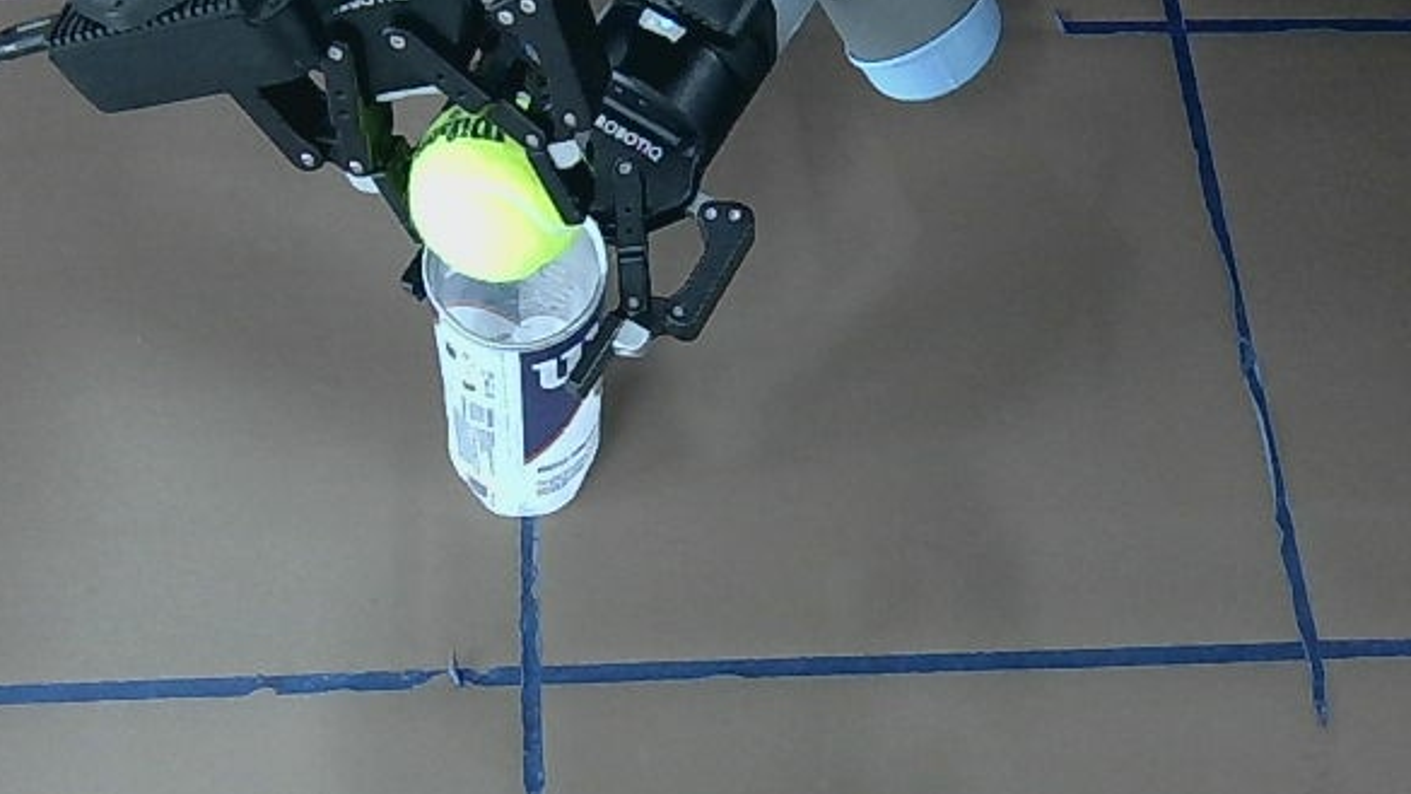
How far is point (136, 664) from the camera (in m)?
0.827
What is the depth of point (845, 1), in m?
0.790
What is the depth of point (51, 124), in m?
0.961
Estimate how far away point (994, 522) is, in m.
0.882
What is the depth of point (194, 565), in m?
0.850
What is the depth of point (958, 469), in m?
0.888
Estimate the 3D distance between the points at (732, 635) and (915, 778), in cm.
11.5
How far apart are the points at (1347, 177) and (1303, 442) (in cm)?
18.0
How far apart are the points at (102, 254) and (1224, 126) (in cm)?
65.8
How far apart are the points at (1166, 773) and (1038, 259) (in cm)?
30.1
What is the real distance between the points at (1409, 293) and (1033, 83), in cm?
24.8
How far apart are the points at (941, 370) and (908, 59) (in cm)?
18.1
